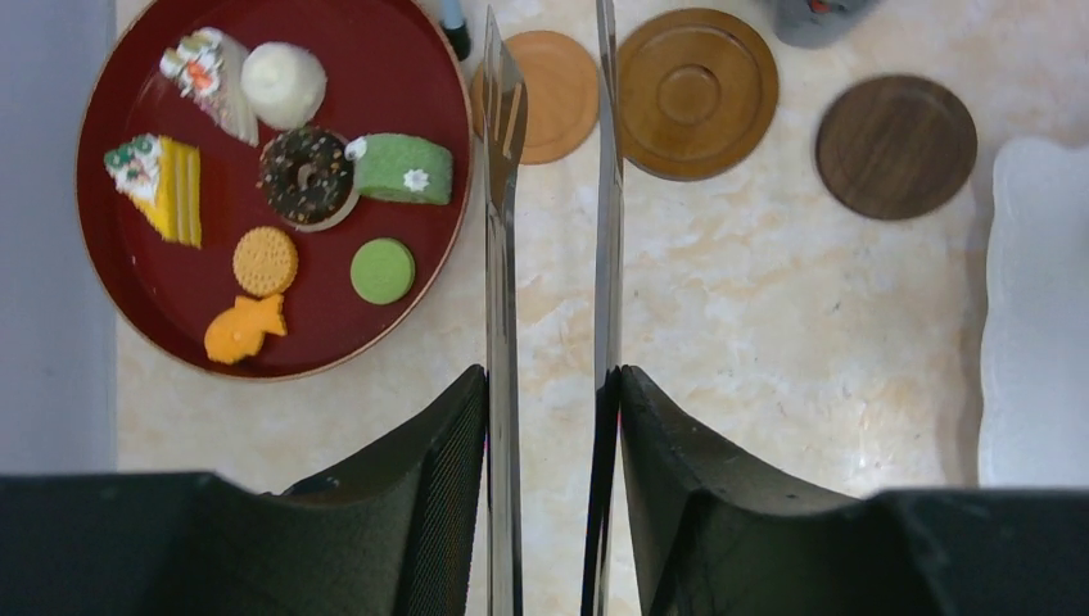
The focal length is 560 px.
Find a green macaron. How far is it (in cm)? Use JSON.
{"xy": [383, 263], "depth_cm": 37.5}
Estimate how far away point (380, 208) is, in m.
0.387
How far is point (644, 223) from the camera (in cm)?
36.1
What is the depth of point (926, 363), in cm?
33.0
